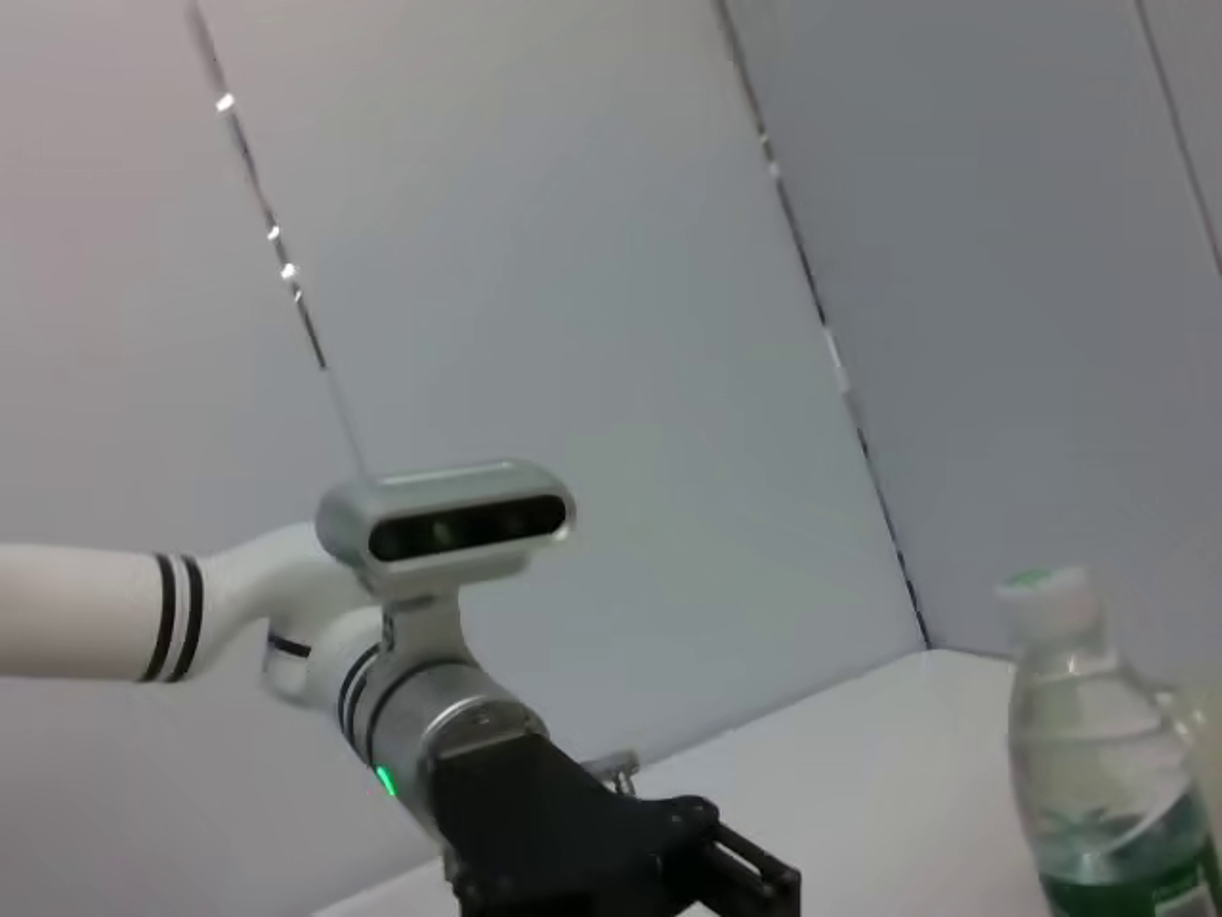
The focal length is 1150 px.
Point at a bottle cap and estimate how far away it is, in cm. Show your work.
Pixel: (1045, 602)
Edges: (1007, 618), (1092, 590)
Span in the image = √((1092 - 1007)² + (618 - 590)²) = 89 px
Actual span ≈ 2.9 cm
Distance = focal length · actual span / span in the image = 1150 · 2.9 / 89 = 37.5 cm
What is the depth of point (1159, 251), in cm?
63.5
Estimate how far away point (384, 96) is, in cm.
88.9
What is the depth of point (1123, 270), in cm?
66.2
